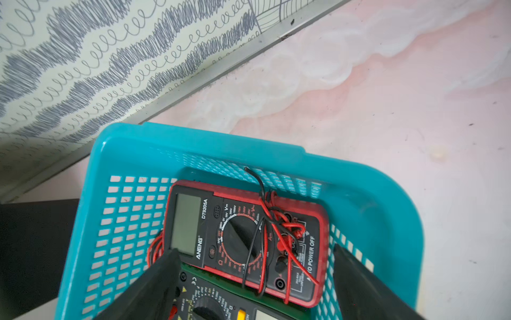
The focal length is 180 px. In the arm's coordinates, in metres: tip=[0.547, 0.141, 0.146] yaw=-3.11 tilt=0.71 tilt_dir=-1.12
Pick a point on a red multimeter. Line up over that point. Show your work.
Red multimeter: pixel (213, 215)
Going straight down, the gripper lands at: (280, 231)
Offset right in the picture ~ -0.077 m
Offset up in the picture ~ 0.007 m
Picture right, in the arm's axes = (cos(yaw), sin(yaw)) = (cos(-3.11), sin(-3.11)) = (-1.000, -0.032)
Picture up, in the arm's axes = (-sin(yaw), cos(yaw)) = (0.032, -1.000)
Move = offset right * picture right + offset up * picture up = -0.077 * (-1.000, -0.032) + 0.007 * (0.032, -1.000) = (0.077, -0.005) m
Target = tip + move = (0.547, 0.141) + (0.077, -0.005) = (0.624, 0.136) m
Distance to move = sqrt(0.077**2 + (-0.005)**2) = 0.077 m
Already lined up (within 0.02 m)? 0.077 >= 0.02, so no
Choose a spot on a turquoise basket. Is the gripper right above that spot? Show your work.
Turquoise basket: pixel (146, 156)
Going straight down, the gripper lands at: (280, 231)
Offset right in the picture ~ -0.147 m
Offset up in the picture ~ 0.068 m
Picture right, in the arm's axes = (cos(yaw), sin(yaw)) = (cos(-3.11), sin(-3.11)) = (-1.000, -0.032)
Picture up, in the arm's axes = (-sin(yaw), cos(yaw)) = (0.032, -1.000)
Move = offset right * picture right + offset up * picture up = -0.147 * (-1.000, -0.032) + 0.068 * (0.032, -1.000) = (0.149, -0.063) m
Target = tip + move = (0.547, 0.141) + (0.149, -0.063) = (0.696, 0.078) m
Distance to move = sqrt(0.149**2 + (-0.063)**2) = 0.162 m
Lined up (within 0.02 m)? 0.162 >= 0.02, so no
